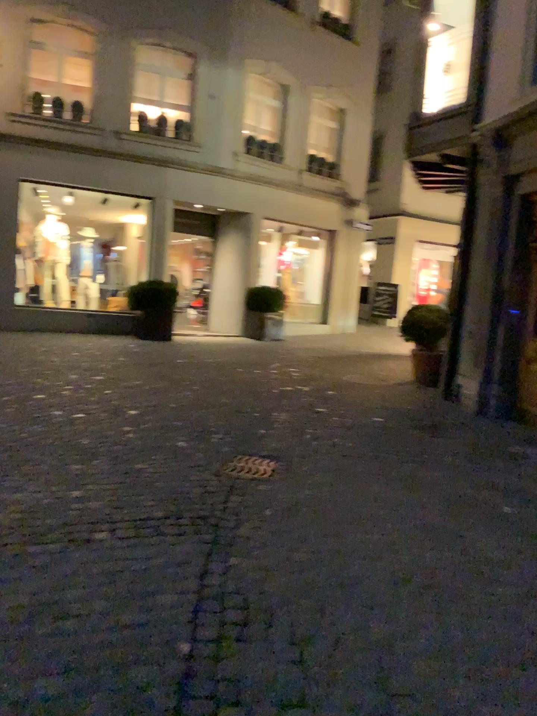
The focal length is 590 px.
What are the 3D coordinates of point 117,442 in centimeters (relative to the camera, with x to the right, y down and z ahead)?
(-116, 71, 459)

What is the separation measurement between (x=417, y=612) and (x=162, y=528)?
4.47 ft

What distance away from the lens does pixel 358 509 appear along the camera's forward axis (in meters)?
3.62

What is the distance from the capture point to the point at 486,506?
3762 mm

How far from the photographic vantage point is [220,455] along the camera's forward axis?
4.56 metres

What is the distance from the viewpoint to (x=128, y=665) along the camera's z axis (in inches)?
79.7

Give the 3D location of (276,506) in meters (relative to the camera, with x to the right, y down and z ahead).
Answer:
(0.06, 0.95, 3.61)

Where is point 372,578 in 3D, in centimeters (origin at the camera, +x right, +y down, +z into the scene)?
(48, 106, 275)

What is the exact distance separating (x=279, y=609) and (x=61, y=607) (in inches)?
34.1

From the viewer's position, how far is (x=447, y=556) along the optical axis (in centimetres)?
302

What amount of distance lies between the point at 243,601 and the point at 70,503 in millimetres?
1324

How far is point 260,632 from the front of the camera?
2.28m

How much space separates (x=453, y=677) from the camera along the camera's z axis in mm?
2072

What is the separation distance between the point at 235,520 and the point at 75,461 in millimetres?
1310

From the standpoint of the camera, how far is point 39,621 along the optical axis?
2.21 meters

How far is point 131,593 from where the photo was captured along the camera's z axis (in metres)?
2.48
